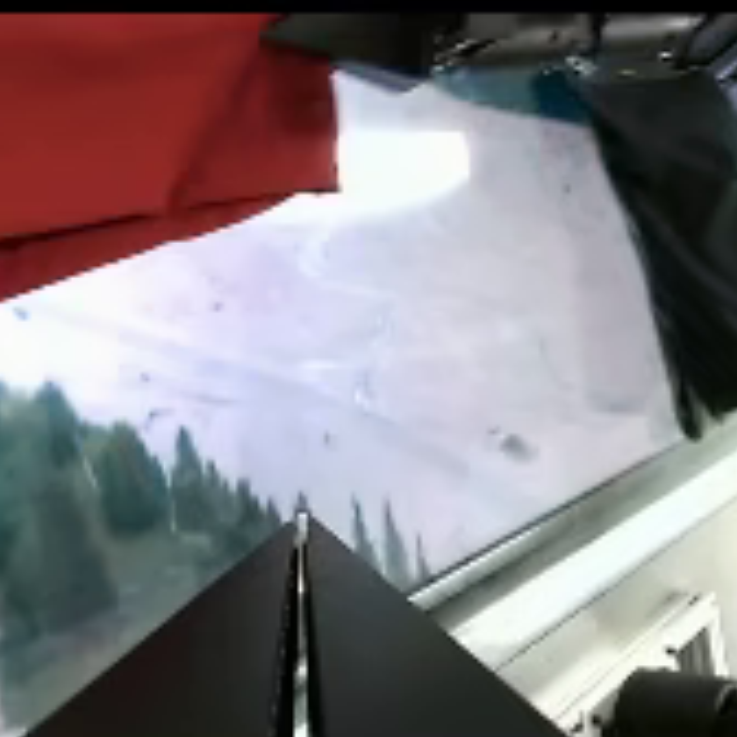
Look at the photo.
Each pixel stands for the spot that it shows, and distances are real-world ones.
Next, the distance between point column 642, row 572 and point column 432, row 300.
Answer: 311 mm
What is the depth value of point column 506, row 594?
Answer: 706 mm
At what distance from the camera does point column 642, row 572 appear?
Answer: 833 mm
